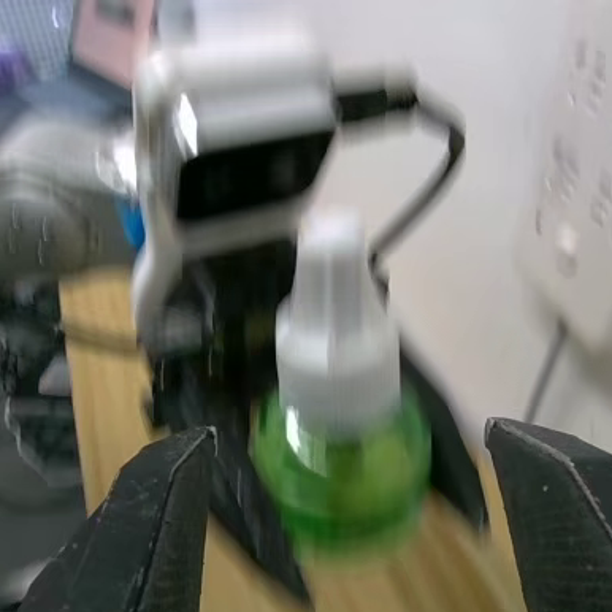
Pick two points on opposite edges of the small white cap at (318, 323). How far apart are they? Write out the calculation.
Real span ≈ 2.2 cm
Opposite edges: (277, 325), (391, 320)
Apparent span = sqrt((391 - 277)^2 + (325 - 320)^2) = 114 px
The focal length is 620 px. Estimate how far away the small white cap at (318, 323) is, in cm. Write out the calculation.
Distance = focal length * real span / apparent span = 620 * 2.2 / 114 = 12.0 cm
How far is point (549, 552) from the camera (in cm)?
8.1
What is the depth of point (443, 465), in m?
0.155
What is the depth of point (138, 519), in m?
0.071
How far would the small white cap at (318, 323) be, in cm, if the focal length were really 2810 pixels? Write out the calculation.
Distance = focal length * real span / apparent span = 2810 * 2.2 / 114 = 54.2 cm
